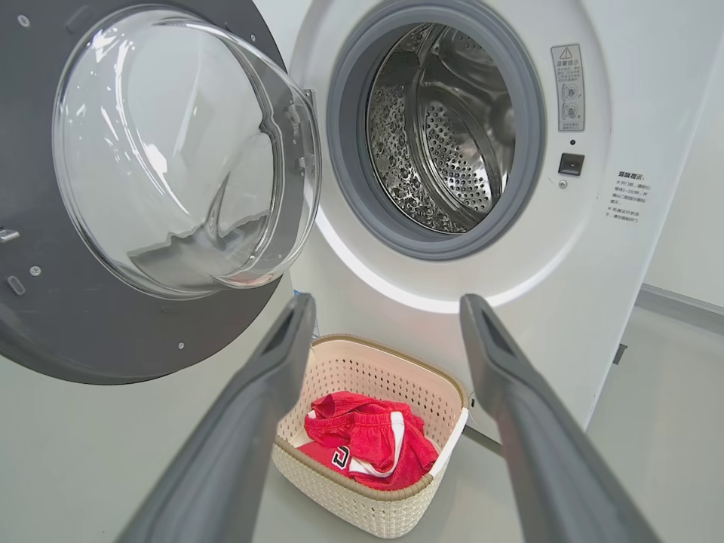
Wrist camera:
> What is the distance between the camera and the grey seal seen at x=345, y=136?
56.0 centimeters.
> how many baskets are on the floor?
there's one basket on the floor.
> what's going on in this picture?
a gripper is in front of an open, empty front-loading washing machine, with a basket of red and white clothes on the floor below it.
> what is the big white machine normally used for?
it's normally used for washing clothes.
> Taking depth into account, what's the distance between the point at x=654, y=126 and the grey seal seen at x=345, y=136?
37.9 centimeters.
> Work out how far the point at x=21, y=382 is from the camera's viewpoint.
73.8 centimeters.
